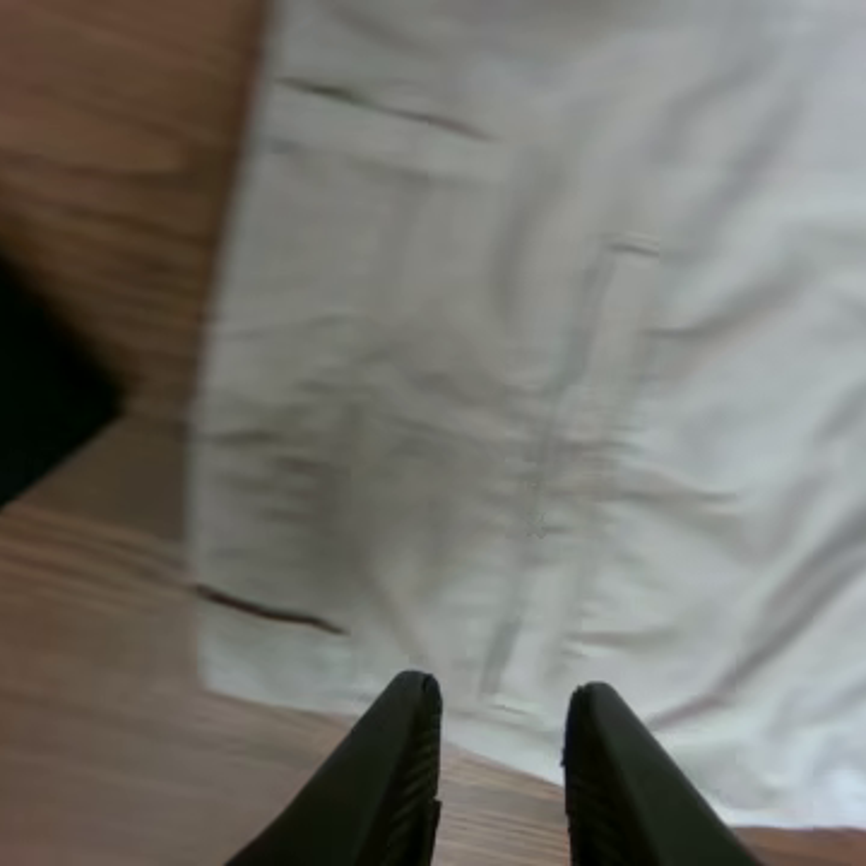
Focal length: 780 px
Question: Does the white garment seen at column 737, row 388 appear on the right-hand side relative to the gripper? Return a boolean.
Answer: true

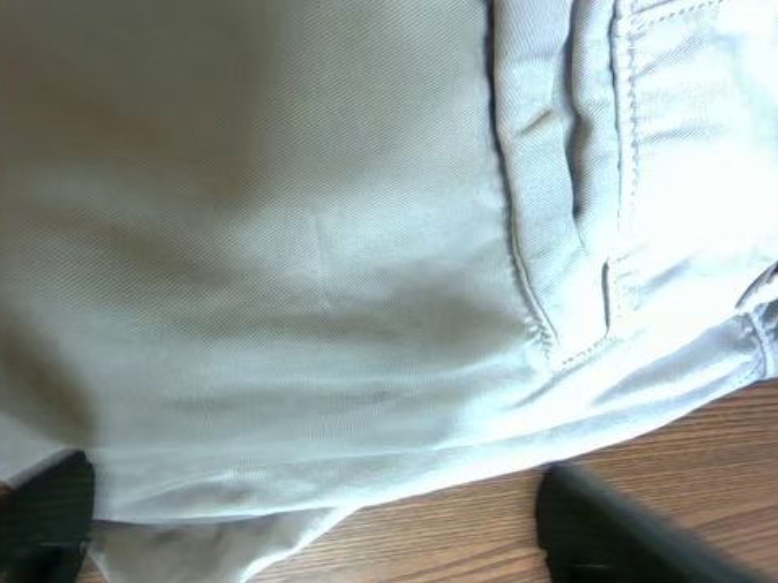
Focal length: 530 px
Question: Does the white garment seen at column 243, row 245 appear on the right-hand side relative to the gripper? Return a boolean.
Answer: false

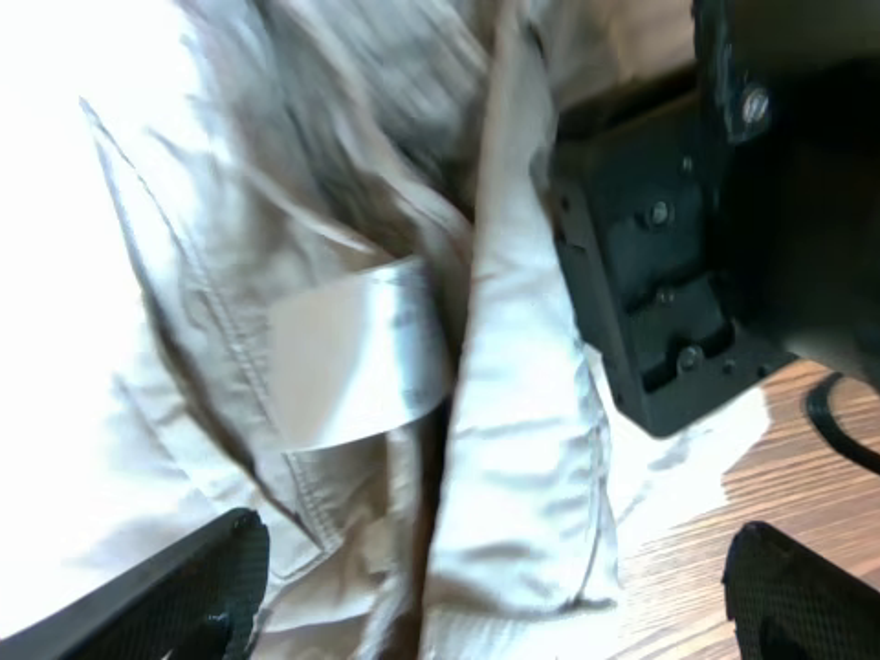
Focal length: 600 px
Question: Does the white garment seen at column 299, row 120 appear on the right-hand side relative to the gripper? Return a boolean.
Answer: false

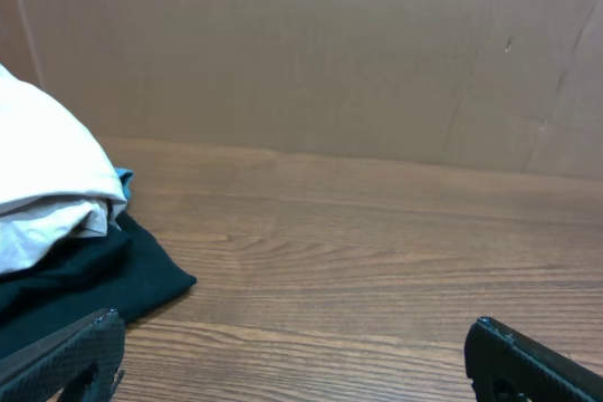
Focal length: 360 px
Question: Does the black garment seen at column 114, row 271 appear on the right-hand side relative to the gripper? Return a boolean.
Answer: false

